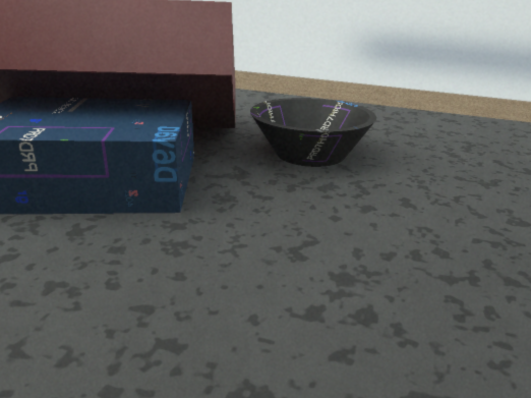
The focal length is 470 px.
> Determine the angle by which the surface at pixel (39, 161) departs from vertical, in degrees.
0
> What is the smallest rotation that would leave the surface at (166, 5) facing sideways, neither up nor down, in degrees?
30
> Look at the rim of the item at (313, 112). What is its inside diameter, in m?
0.082
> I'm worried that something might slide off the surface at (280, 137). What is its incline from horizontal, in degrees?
58
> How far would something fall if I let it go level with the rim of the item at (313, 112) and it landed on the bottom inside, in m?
0.030
